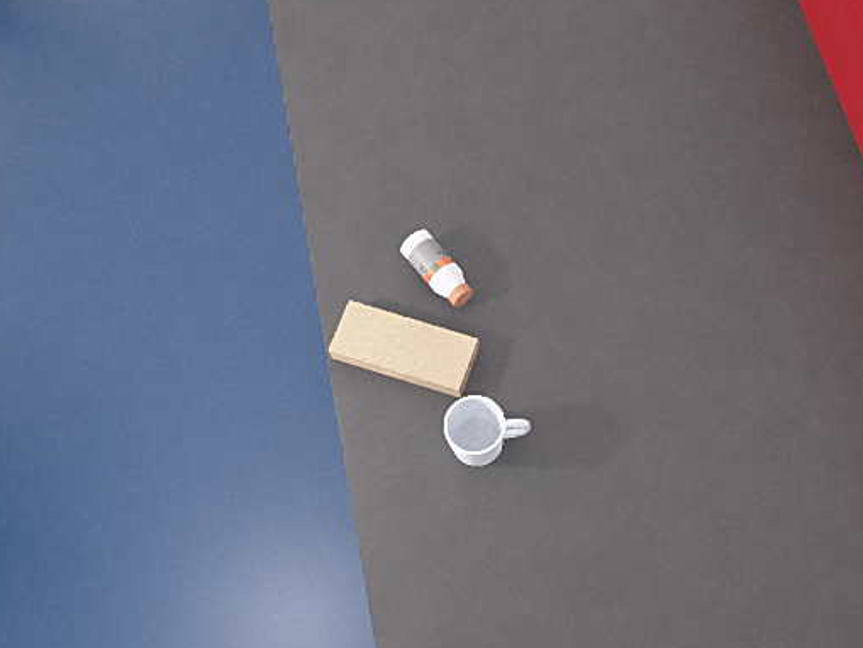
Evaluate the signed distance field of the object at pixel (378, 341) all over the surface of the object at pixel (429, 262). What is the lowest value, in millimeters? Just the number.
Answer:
36
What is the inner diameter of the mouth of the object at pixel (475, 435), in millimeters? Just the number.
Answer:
65
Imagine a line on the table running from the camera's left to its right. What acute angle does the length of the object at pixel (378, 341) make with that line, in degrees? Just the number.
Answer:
20
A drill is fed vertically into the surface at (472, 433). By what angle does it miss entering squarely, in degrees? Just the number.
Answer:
0
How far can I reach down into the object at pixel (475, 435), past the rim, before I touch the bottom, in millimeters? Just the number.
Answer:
64
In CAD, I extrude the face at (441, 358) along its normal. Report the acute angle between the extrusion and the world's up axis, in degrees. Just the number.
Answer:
0
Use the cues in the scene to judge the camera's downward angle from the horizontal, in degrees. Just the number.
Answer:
66
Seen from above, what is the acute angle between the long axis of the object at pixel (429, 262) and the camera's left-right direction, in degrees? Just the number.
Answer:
53
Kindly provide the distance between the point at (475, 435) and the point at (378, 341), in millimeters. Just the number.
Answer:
167
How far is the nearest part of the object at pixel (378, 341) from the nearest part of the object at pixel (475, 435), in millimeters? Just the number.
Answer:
27
